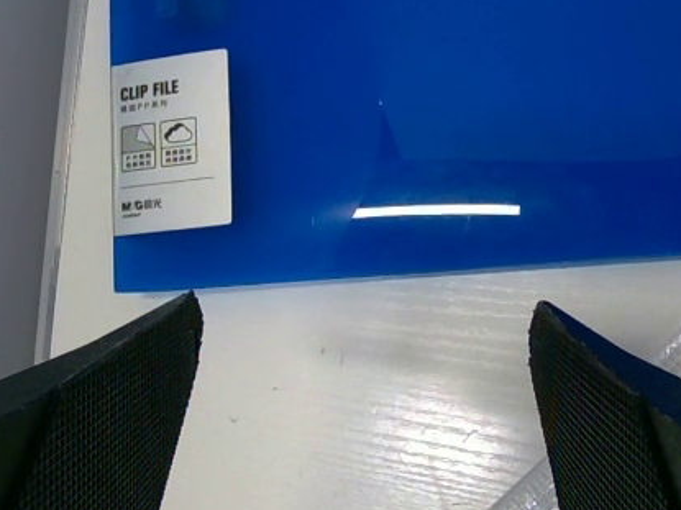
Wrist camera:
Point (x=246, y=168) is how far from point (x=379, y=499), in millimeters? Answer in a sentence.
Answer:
The real-world distance between point (x=379, y=499) and point (x=246, y=168) is approximately 135 mm.
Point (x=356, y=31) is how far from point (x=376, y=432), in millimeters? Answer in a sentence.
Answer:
The real-world distance between point (x=376, y=432) and point (x=356, y=31) is approximately 152 mm.
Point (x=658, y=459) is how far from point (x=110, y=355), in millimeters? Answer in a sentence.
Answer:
The real-world distance between point (x=110, y=355) and point (x=658, y=459) is approximately 83 mm.
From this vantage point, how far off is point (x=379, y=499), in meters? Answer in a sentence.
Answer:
The camera sees point (x=379, y=499) at a depth of 0.239 m.
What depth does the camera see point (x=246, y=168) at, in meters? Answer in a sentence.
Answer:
Point (x=246, y=168) is at a depth of 0.254 m.
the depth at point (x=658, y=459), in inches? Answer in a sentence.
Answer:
From the lens, point (x=658, y=459) is about 3.0 in away.
